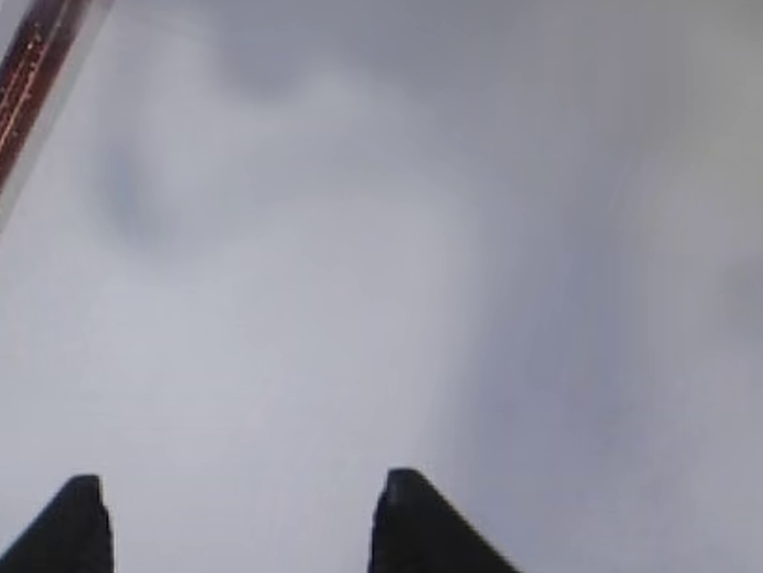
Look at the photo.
Q: Does the robot need to move its hand up or down, as its camera sees things, to point at the red glitter pen located at (x=43, y=40)?
A: It has to go up to point at the red glitter pen located at (x=43, y=40).
Q: how far left or right do the fingers have to go to be in line with the red glitter pen located at (x=43, y=40)
A: 4.8 centimeters to the left to line up with the red glitter pen located at (x=43, y=40).
Q: Robot self-check: advance 30 centimeters in gripper direction; still short of the red glitter pen located at (x=43, y=40)? True or false?
A: false
